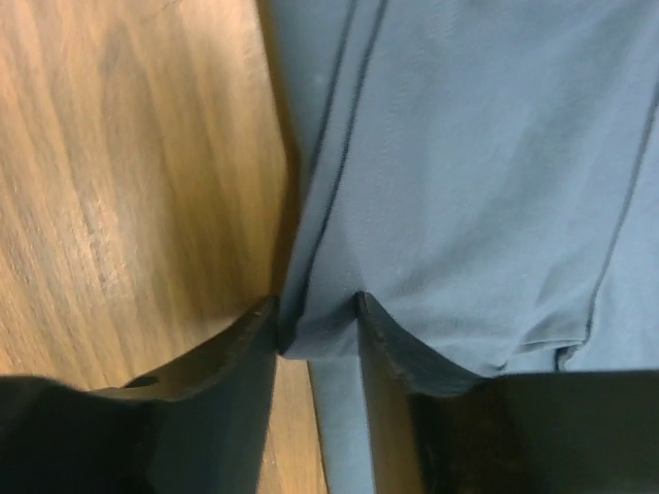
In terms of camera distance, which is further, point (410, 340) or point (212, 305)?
point (212, 305)

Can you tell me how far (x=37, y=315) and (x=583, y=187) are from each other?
0.692ft

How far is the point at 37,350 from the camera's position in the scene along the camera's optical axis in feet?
0.42

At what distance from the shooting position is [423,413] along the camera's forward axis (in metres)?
0.05

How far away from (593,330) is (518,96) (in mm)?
135

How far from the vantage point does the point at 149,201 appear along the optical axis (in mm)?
123

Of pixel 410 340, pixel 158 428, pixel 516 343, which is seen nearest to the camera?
pixel 158 428

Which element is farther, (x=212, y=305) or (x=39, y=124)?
(x=212, y=305)

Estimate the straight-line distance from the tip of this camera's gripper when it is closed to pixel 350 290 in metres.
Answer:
0.01

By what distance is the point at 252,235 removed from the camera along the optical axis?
138mm

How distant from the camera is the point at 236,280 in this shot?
143 millimetres

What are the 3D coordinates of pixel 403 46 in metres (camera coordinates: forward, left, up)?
(0.127, -0.022, 0.064)

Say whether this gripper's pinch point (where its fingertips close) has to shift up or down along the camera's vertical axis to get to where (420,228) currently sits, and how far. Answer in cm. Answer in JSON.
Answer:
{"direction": "up", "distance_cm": 2.7}

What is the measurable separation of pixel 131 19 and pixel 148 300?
8.3cm

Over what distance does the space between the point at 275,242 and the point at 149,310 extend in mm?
48

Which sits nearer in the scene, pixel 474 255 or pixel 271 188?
pixel 271 188

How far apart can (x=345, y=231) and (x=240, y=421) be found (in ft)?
0.25

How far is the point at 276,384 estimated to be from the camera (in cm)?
16.5

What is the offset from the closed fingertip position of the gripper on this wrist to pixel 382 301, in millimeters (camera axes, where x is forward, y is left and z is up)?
(13, -25, -1)

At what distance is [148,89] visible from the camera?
11.2 cm

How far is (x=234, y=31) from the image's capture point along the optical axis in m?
0.11

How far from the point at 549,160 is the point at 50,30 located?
16.8 cm

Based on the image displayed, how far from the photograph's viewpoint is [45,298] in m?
0.12

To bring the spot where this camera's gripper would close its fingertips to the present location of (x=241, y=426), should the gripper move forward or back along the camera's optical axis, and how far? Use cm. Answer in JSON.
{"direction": "back", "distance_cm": 6.0}

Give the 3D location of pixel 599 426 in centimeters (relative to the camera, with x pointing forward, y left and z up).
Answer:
(3.1, -2.1, -1.4)

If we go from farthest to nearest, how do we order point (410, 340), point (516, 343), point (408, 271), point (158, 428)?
1. point (516, 343)
2. point (408, 271)
3. point (410, 340)
4. point (158, 428)

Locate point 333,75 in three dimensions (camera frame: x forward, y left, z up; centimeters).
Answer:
(12.5, 0.0, 5.4)
